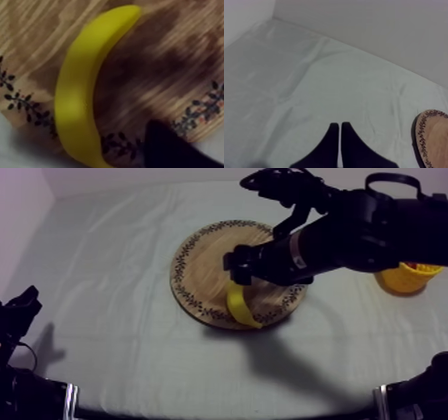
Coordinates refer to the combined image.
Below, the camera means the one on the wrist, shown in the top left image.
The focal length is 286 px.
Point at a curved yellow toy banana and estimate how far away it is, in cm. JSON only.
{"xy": [80, 85], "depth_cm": 22.6}
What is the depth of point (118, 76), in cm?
25.3
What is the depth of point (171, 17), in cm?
24.7
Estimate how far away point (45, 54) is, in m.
0.274
